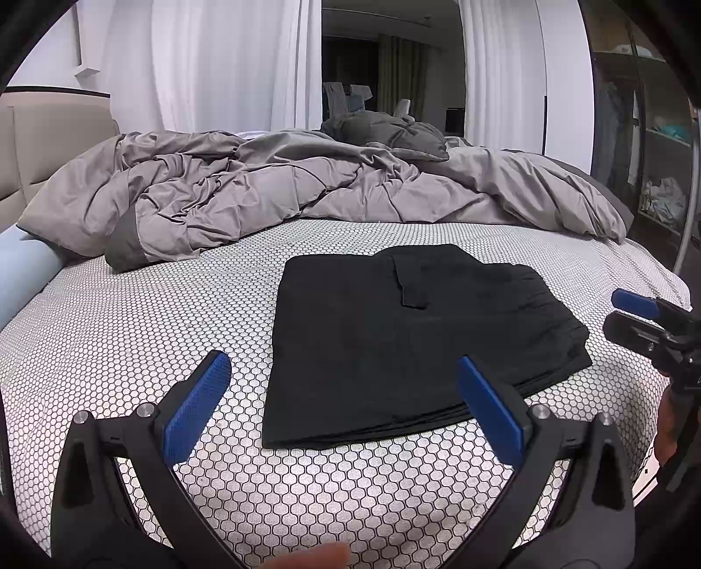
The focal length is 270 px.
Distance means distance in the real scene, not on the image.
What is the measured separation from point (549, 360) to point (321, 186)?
591 millimetres

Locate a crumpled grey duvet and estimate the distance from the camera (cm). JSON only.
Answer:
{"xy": [284, 198], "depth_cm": 60.3}

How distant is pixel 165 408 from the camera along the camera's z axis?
0.064 metres

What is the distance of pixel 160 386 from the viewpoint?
0.212 metres

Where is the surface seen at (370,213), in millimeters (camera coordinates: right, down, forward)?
(63, -156, 613)

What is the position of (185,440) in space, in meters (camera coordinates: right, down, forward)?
(-0.050, 0.050, 0.064)

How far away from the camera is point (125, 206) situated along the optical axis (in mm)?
517

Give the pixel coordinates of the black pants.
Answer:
[412, 340]

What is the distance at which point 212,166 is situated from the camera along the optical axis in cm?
69.2

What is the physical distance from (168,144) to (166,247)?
0.436 metres

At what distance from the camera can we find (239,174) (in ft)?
2.280

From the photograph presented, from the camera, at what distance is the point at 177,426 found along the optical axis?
6.1cm

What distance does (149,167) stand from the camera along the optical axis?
1.950 ft

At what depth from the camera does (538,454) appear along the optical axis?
0.147 ft

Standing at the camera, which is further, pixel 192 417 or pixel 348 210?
pixel 348 210

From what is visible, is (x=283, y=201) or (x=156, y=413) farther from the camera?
(x=283, y=201)

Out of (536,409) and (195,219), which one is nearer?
(536,409)

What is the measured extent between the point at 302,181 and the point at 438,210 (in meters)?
0.342

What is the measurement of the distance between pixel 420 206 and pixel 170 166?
0.708 metres

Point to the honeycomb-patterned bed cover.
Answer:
(131, 332)
